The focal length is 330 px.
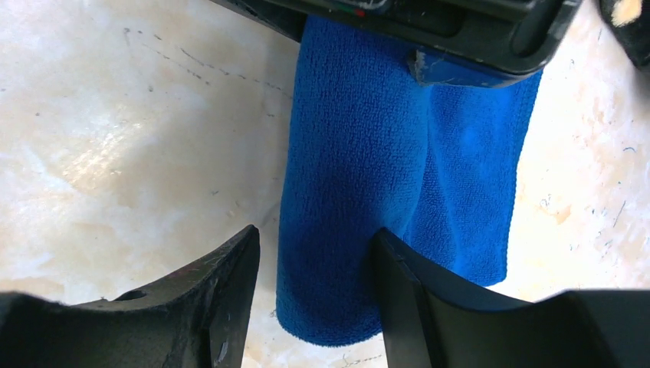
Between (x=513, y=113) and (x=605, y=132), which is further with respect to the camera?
(x=605, y=132)

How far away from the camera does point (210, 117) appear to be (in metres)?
0.14

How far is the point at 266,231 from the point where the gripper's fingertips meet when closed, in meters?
0.03

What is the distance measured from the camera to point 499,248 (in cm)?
19.5

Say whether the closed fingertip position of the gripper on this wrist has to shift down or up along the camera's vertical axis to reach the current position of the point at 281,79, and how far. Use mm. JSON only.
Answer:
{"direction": "up", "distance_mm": 67}

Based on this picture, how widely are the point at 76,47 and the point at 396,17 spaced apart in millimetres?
120

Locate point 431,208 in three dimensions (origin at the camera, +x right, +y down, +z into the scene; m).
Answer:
(0.055, 0.012, 0.170)

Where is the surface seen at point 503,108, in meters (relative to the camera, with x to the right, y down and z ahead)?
(0.097, -0.042, 0.179)

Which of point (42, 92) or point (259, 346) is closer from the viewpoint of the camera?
point (42, 92)

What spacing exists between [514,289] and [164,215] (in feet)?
0.79

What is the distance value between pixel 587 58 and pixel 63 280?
319mm

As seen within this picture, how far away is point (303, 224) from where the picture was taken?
13.1 centimetres

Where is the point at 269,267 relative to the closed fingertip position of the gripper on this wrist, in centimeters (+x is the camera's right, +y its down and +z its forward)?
(-2.4, 1.9, 1.4)

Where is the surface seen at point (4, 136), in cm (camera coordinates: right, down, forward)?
(-11.1, -1.7, 11.3)

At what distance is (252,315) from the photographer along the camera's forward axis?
165mm

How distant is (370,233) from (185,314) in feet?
0.27

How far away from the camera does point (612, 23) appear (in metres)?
0.22

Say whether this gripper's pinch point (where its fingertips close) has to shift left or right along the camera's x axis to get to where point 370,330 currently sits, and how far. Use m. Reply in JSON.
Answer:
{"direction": "right", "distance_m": 0.022}

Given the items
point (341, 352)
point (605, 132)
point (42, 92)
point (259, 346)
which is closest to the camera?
point (42, 92)

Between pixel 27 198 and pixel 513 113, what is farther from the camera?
pixel 513 113

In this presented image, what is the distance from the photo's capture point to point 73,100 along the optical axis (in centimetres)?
11.8

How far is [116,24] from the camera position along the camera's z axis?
0.388 feet

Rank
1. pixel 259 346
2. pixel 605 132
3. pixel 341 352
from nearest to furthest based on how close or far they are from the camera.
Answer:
pixel 259 346 → pixel 341 352 → pixel 605 132

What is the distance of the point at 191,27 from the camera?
128mm

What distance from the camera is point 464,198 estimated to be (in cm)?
18.1

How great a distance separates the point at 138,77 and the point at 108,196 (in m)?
0.05

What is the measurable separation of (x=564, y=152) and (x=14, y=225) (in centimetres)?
30.7
